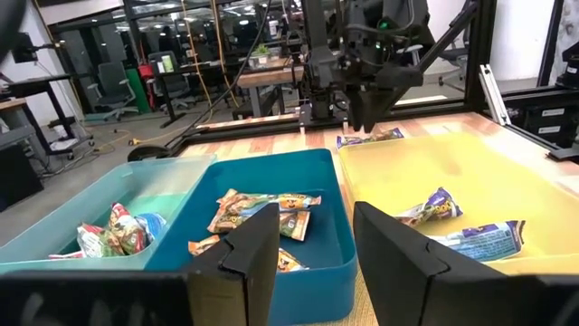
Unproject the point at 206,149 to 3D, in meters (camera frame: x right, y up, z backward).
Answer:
(-0.213, 0.040, -0.731)

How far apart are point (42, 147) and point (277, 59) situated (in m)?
2.984

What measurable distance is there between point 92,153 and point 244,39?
2487mm

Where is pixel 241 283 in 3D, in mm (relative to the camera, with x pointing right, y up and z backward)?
(-10, -23, -56)

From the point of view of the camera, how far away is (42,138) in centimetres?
327.9

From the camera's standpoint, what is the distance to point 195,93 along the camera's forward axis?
4.344 m

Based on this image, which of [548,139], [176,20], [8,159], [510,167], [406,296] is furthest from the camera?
[176,20]

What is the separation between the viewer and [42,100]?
3.730 m

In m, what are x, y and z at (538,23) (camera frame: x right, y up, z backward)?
(2.222, 1.277, -2.611)

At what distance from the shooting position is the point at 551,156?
0.459 meters

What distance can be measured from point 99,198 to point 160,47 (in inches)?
173.82

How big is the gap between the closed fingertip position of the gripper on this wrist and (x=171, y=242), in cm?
24.8

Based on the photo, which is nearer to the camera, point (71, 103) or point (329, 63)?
point (329, 63)

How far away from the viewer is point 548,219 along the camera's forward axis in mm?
281

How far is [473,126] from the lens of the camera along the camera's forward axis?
2.088ft

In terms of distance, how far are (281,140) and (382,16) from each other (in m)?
0.380

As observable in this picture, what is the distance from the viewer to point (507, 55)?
2.947 meters

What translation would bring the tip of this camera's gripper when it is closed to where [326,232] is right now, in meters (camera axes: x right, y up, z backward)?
(0.033, -0.065, -0.262)

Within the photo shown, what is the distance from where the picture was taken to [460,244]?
0.950 feet

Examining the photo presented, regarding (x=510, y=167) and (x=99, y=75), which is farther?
(x=99, y=75)

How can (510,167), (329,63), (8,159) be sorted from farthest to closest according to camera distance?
(8,159)
(329,63)
(510,167)

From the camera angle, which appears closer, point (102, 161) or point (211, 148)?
point (211, 148)

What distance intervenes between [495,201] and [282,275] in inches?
11.93

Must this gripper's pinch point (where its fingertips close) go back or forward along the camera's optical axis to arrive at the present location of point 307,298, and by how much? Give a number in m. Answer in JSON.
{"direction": "forward", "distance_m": 0.125}

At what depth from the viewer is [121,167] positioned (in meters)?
0.517

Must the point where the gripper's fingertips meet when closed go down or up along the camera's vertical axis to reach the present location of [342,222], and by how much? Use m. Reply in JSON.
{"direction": "down", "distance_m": 0.042}

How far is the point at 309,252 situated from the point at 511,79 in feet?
11.747
